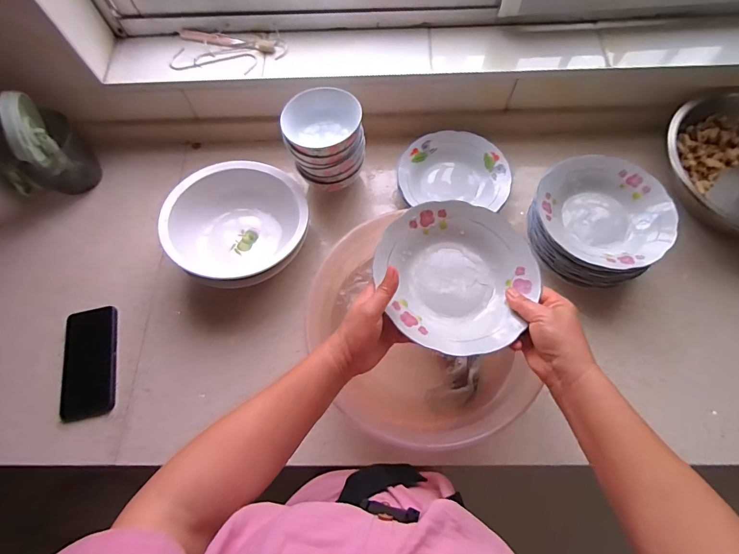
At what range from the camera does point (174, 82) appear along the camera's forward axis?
0.688 metres

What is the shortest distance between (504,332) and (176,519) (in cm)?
36.1

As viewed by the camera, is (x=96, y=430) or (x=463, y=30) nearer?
(x=96, y=430)

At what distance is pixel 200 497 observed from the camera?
321 mm

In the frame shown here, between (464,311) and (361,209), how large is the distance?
34.1 centimetres

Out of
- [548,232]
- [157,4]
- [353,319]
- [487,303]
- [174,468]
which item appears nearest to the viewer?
[174,468]

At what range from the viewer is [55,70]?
0.641m

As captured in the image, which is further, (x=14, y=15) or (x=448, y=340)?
(x=14, y=15)

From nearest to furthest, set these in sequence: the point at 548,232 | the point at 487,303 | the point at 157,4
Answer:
the point at 487,303 → the point at 548,232 → the point at 157,4

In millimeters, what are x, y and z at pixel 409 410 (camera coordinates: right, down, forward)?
(53, 178, 504)

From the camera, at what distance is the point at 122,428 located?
574 millimetres

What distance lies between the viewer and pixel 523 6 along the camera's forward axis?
26.09 inches

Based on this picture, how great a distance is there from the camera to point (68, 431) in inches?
22.73

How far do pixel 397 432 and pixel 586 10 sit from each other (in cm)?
77.1

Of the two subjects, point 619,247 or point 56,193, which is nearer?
point 619,247

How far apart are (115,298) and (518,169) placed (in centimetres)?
78.4

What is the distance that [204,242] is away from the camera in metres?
0.623

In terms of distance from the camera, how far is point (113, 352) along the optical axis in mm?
609

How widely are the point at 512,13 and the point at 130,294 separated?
821mm

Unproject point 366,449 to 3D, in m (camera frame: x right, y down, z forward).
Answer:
(-0.005, 0.252, 0.554)

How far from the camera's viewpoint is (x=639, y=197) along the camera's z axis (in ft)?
1.921

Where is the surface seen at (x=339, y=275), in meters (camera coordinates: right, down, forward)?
(-0.044, -0.002, 0.565)

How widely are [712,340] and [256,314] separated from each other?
2.388 ft
